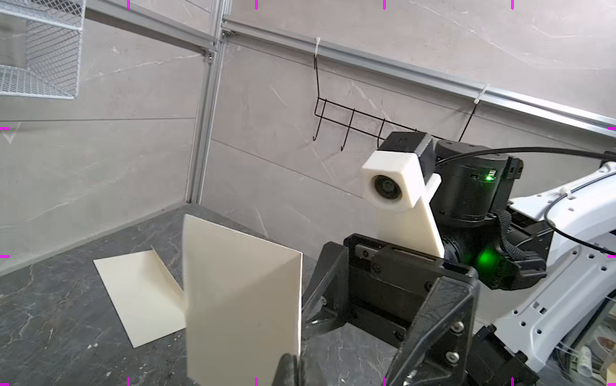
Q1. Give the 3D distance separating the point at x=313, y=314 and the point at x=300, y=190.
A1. 61.6 cm

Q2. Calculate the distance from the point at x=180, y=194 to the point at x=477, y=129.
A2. 78.7 cm

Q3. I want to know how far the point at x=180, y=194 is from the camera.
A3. 86.8 cm

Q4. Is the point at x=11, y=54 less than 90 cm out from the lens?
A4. yes

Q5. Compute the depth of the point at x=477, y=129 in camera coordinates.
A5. 65.9 cm

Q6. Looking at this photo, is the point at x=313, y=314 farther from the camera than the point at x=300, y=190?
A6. no

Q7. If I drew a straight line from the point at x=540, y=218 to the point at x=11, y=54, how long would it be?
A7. 70.6 cm

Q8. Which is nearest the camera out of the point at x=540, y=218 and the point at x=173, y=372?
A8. the point at x=540, y=218

